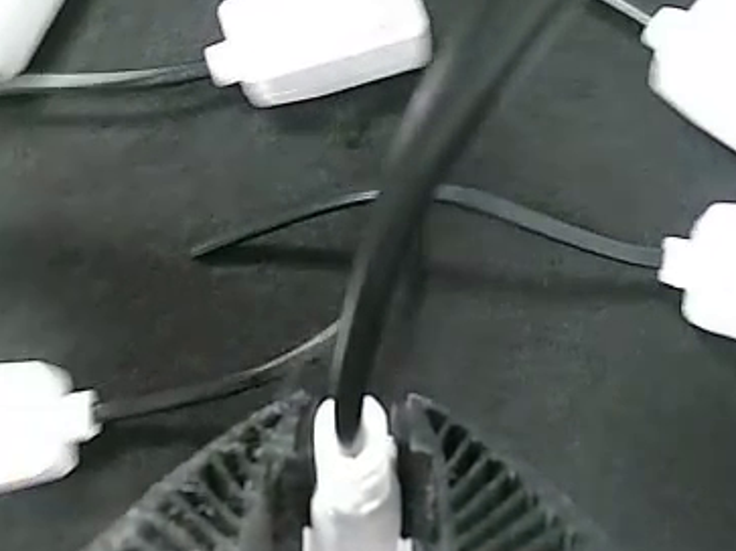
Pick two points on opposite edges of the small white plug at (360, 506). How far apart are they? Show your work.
True size: about 1.2 cm
Opposite edges: (311, 506), (400, 506)
Size in the image = 400 - 311 = 89 px
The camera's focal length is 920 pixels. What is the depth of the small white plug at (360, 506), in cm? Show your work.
Depth = focal length * true size / size in the image = 920 * 1.2 / 89 = 12.4 cm
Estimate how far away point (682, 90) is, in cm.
24.0
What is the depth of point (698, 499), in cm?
21.9
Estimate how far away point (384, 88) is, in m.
0.259
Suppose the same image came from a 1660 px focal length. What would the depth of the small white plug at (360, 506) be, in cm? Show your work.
Depth = focal length * true size / size in the image = 1660 * 1.2 / 89 = 22.4 cm
